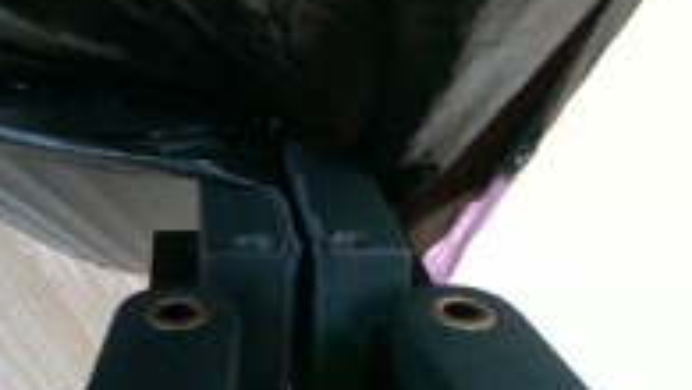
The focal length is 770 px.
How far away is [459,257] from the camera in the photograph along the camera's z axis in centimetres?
20.3

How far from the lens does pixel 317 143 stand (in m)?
0.102

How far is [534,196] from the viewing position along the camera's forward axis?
0.210 meters

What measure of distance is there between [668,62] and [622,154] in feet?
0.101

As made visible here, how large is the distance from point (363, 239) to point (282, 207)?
1.2 cm

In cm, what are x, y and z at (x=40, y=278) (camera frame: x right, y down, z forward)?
(-8.3, 2.3, 20.2)

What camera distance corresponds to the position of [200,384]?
0.212ft

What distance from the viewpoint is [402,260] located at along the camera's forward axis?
8.2 cm

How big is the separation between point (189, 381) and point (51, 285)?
0.499 feet

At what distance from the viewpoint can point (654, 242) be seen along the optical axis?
0.207 m

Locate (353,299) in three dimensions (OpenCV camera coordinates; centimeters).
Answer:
(0.0, 1.1, 8.2)

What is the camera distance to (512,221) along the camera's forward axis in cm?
20.8

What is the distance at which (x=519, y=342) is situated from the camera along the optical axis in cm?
7.5

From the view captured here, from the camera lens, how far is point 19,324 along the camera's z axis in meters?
0.198

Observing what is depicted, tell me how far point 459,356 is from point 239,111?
41 millimetres

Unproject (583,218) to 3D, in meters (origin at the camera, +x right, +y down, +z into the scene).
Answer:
(0.058, 0.005, 0.209)
